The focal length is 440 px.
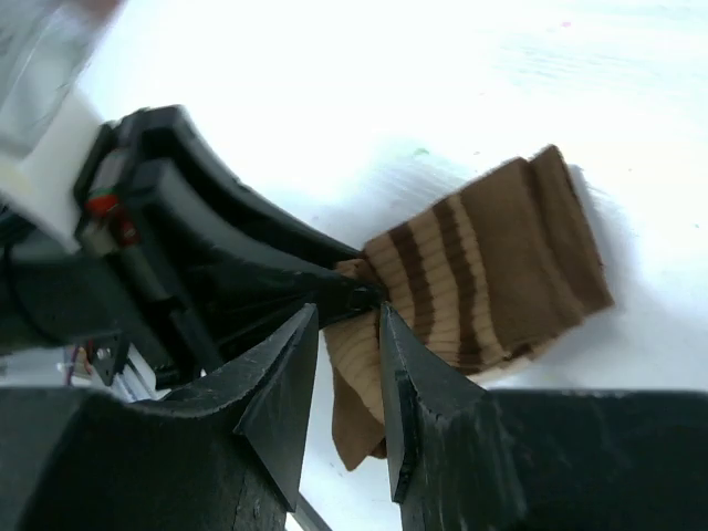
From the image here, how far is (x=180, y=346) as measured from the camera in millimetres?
177

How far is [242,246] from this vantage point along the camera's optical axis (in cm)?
16.7

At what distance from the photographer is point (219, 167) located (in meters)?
0.184

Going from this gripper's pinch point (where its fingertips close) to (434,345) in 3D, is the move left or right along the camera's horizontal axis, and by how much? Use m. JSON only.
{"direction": "right", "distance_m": 0.036}

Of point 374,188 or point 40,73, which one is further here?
point 374,188

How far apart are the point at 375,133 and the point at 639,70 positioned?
12.4 cm

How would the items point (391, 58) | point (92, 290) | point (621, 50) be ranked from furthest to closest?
point (391, 58), point (621, 50), point (92, 290)

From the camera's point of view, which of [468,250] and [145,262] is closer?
[145,262]

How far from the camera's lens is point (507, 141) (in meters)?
0.192

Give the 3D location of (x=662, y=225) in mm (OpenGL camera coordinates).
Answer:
(108, 14, -155)

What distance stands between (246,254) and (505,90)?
134mm

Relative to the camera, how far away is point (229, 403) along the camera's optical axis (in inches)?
2.70

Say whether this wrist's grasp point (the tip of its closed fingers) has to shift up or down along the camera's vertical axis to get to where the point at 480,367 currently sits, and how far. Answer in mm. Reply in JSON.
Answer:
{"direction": "down", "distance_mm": 22}

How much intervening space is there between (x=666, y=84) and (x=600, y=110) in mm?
22

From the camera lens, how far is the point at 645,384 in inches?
6.16

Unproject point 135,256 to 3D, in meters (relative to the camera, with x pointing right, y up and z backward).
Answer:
(-0.075, 0.002, -0.143)

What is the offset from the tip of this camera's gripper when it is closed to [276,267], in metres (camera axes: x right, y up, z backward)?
(-0.029, 0.017, -0.025)

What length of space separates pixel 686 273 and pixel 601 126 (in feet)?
0.207

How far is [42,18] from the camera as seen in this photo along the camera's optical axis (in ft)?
0.332

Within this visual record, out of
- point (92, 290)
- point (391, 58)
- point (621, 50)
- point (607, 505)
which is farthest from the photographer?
point (391, 58)

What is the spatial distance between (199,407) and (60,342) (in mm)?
141

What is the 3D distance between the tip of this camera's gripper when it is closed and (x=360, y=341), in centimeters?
6.5

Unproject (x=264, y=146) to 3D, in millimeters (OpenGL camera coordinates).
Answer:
(-68, 80, -300)

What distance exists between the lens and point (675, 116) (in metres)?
0.153

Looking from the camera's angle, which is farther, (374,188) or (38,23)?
(374,188)

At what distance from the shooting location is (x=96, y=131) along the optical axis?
0.497 ft

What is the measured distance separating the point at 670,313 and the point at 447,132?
121 mm
